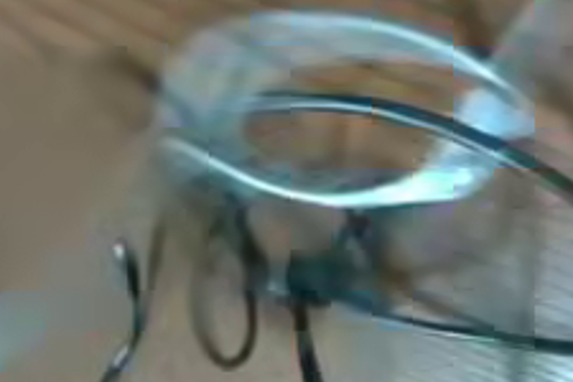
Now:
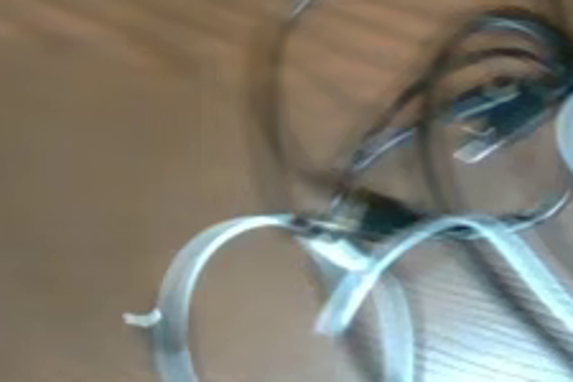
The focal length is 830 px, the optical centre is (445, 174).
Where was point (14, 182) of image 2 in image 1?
[14, 186]
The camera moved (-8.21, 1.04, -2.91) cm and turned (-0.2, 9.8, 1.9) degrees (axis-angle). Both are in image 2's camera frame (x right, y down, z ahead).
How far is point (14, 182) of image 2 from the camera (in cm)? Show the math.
In image 1: (14, 186)
Lens distortion: small
Corrected for the turn = (14, 186) rotated by (0.2, -9.8, -1.9) degrees = (-185, 203)
Disparity in x = -185 - 14 = -199 px
Pixels from centre = -185 - 445 = -630 px
Depth = (focal length * move right - pixels from centre * move ahead) / disparity = (830 * (-8.21) - (-630) * (-2.91)) / (-199) = (-6814.3 - 1833.3) / (-199) = -8647.6 / (-199) = 43.5 cm
